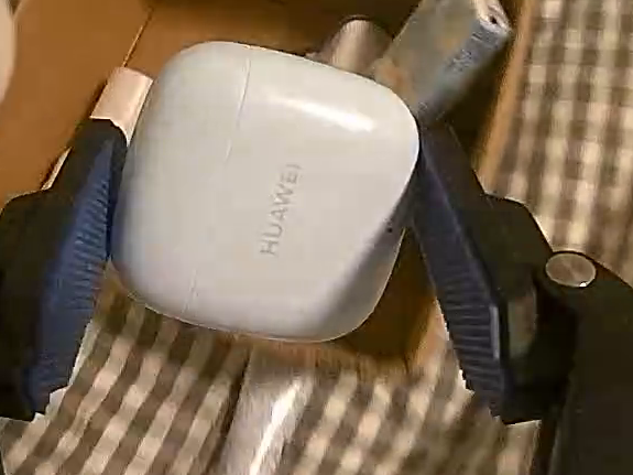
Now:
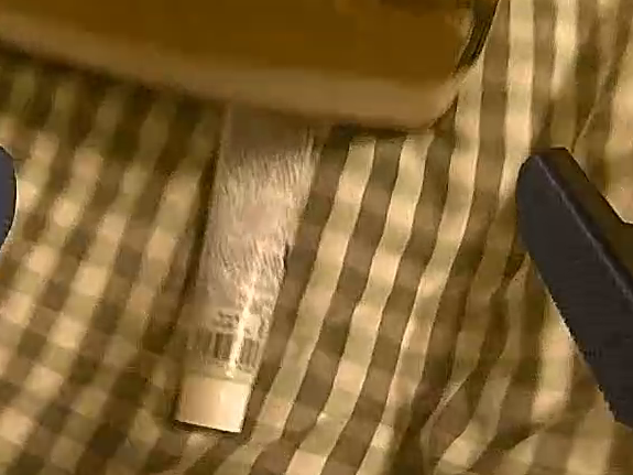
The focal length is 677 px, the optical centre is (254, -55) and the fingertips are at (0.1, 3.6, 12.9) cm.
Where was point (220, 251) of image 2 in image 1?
[238, 441]
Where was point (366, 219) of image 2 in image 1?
[343, 428]
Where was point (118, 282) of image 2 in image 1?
[168, 448]
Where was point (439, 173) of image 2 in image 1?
[401, 402]
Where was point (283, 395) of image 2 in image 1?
out of view
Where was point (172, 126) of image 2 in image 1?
[212, 346]
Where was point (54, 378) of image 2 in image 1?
out of view
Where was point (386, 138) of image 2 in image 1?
[366, 373]
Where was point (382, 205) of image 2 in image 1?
[356, 420]
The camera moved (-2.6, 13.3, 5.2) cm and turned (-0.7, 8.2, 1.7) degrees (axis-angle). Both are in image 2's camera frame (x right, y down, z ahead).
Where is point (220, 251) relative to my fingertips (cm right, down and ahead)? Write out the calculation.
Match in image 1: (238, 441)
Lens distortion: too large to triangulate
Depth by eye ≈ 21.1 cm
Right of the camera ≈ -1.1 cm
Down from the camera ≈ 10.3 cm
From the fingertips = (right, down, depth) − fingertips = (-1.1, 10.3, 21.1) − (0.1, 3.6, 12.9) = (-1.2, 6.7, 8.2) cm
Between the fingers? no
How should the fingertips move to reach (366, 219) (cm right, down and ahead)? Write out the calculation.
Match in image 1: (343, 428)
Lens distortion: too large to triangulate
Depth by eye ≈ 21.5 cm
Right of the camera ≈ 3.8 cm
Down from the camera ≈ 9.3 cm
From the fingertips = (right, down, depth) − fingertips = (3.8, 9.3, 21.5) − (0.1, 3.6, 12.9) = (3.7, 5.7, 8.6) cm
Between the fingers? no
